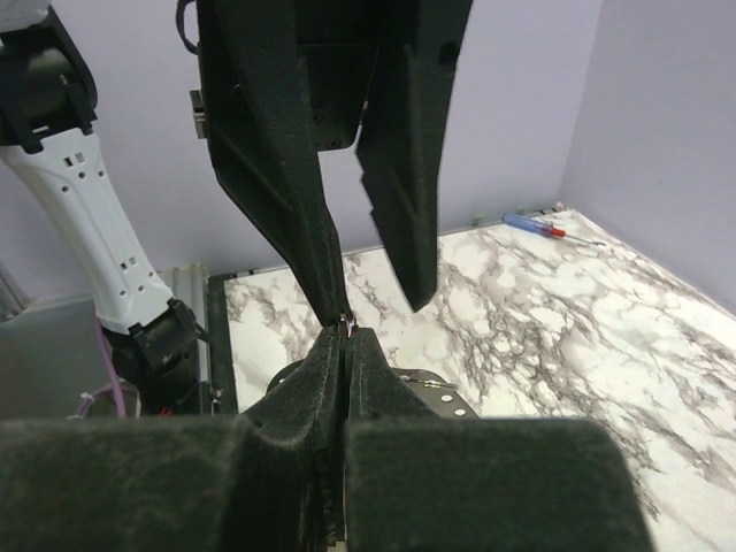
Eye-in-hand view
1. How far back from the lens is the surface at (51,139)? In cm, please. Digits only.
36
2. I want to know how far the surface at (483,84) is from the camera. In cm, please. Digits only.
78
3. How far does the camera sit from the surface at (588,220)? In cm, please. Digits only.
89
4. How much distance separates the camera from the surface at (533,204)? In cm, please. Digits only.
96
5. Is it the surface at (20,290) or the surface at (390,47) that's farther from the camera?
surface at (20,290)
6. What is the distance between the camera and the surface at (695,229)? In cm, please. Digits only.
70
7. How long would a straight line from the surface at (483,84) to the surface at (695,229) be? In cm, please. Digits only.
41
